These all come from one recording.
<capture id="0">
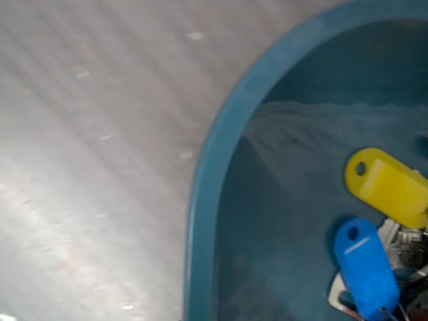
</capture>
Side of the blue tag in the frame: right.
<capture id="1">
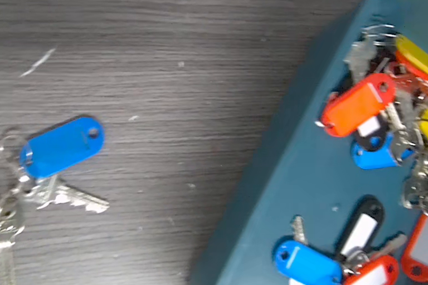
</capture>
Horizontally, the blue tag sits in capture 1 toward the left.
